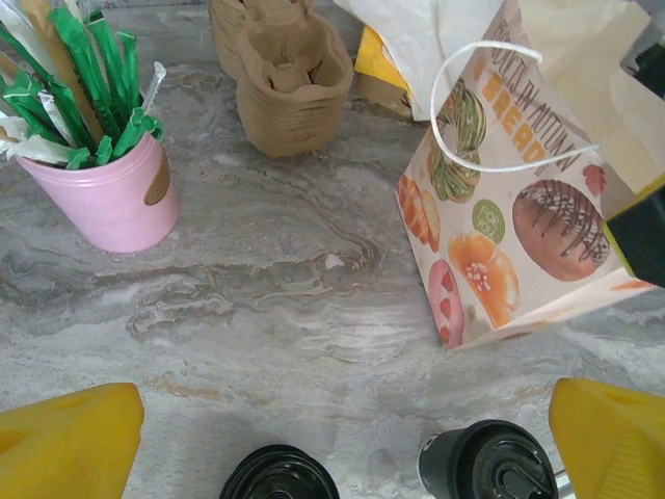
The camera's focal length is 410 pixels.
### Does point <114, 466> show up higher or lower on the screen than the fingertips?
lower

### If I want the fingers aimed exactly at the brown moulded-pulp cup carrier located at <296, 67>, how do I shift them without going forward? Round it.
left 0.05 metres and up 0.06 metres

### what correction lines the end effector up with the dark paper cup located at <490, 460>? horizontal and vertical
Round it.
right 0.11 metres and down 0.21 metres

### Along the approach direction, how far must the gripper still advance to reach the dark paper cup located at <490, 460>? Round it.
approximately 0.14 metres

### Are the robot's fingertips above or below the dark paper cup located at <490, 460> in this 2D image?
above

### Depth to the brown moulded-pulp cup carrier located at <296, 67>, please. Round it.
approximately 0.44 metres

